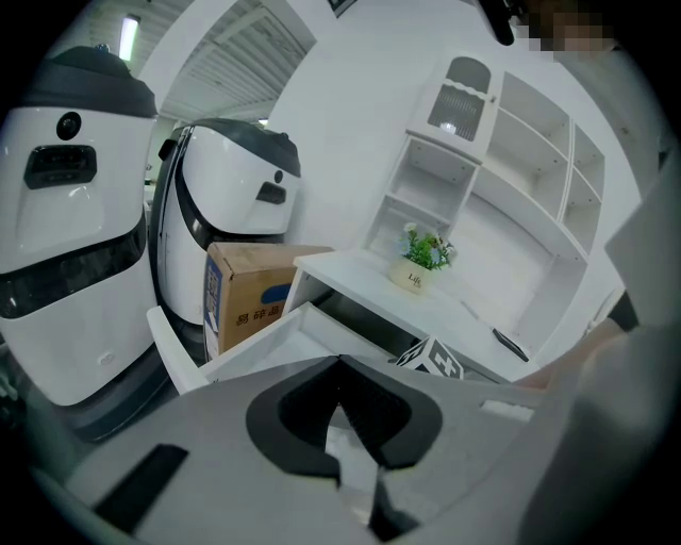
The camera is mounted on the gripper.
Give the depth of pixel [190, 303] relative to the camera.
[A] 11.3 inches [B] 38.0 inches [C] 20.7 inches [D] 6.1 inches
C
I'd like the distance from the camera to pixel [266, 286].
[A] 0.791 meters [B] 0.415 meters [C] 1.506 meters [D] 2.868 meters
B
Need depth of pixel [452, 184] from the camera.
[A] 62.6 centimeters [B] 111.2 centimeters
A
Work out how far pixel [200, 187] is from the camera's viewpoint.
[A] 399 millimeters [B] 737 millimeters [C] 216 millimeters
A
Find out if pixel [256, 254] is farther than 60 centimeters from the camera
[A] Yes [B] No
B
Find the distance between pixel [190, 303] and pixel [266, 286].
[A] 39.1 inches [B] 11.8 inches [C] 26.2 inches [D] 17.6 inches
D
